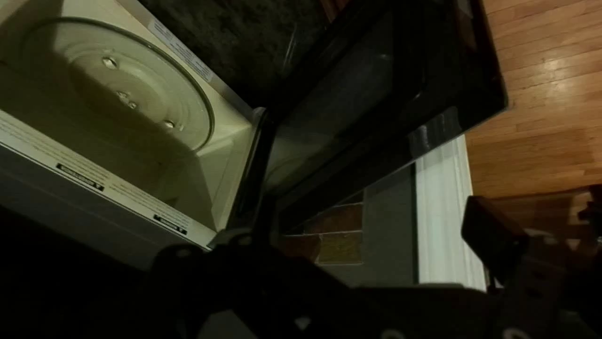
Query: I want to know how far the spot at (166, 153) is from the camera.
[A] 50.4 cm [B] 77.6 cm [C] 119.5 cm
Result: B
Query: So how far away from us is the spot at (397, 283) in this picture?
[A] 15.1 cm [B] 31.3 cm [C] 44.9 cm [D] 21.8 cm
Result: C
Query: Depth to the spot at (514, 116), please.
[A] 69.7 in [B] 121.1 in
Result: A
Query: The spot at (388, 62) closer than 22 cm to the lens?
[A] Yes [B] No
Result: B
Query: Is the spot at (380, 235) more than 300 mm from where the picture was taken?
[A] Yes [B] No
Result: A
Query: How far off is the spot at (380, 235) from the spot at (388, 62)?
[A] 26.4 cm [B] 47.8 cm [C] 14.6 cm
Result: A
